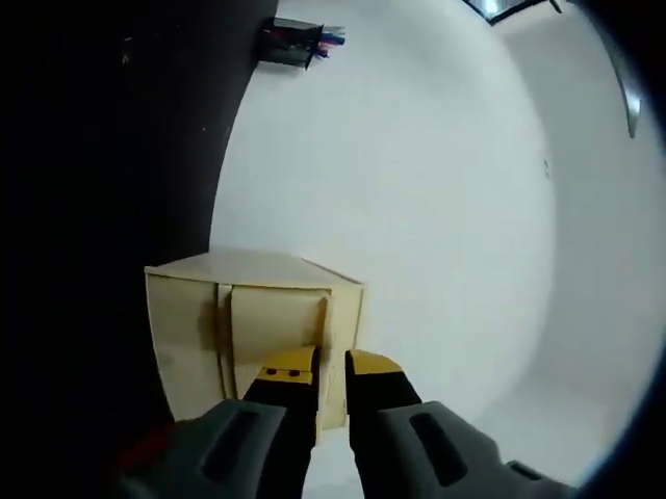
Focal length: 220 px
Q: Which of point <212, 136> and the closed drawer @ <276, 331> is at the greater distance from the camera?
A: point <212, 136>
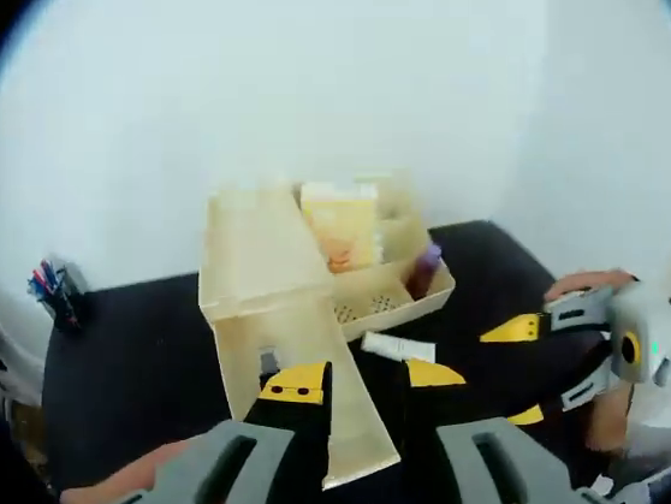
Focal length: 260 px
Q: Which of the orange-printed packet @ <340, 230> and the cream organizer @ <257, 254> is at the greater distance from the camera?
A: the orange-printed packet
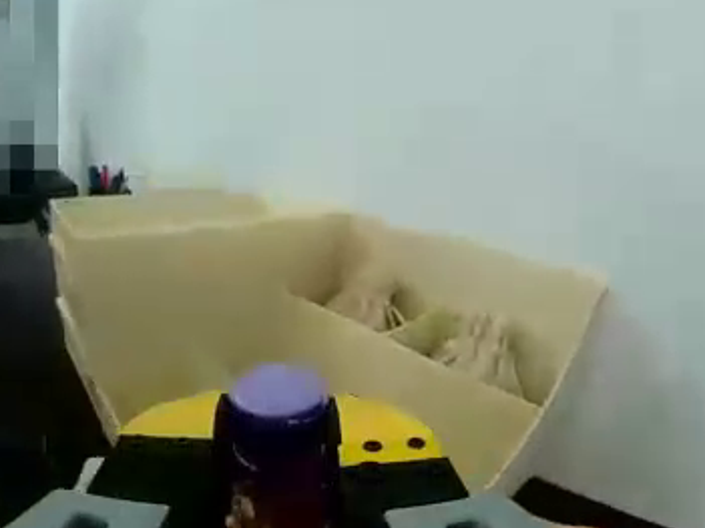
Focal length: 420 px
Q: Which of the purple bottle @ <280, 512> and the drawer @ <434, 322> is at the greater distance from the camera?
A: the drawer
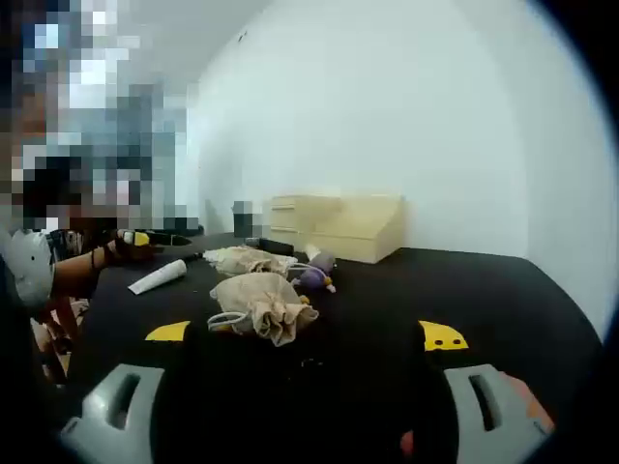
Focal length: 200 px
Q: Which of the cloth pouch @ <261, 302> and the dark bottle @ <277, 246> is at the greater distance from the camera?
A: the dark bottle
